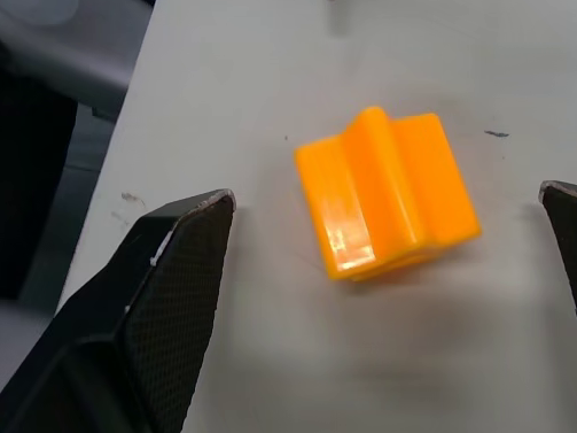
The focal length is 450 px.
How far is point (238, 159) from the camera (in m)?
0.12
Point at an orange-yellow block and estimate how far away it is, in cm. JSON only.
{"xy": [383, 185], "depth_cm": 9.0}
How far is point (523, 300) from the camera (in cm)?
10.2
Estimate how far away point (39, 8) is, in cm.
25.9
